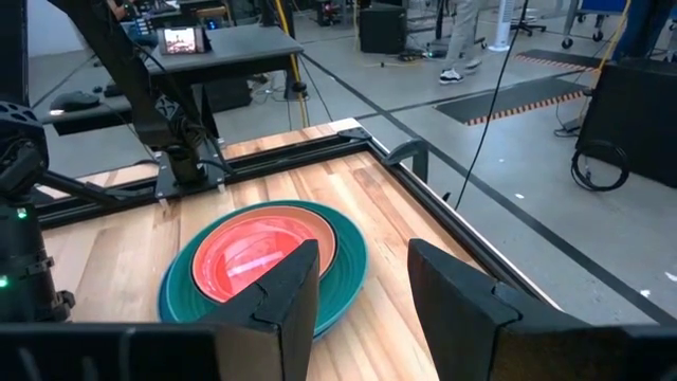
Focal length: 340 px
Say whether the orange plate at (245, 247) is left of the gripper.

Yes

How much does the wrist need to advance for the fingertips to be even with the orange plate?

32.4 centimeters

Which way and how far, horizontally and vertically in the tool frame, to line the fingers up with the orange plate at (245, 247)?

Left 13.8 centimeters; down 18.5 centimeters

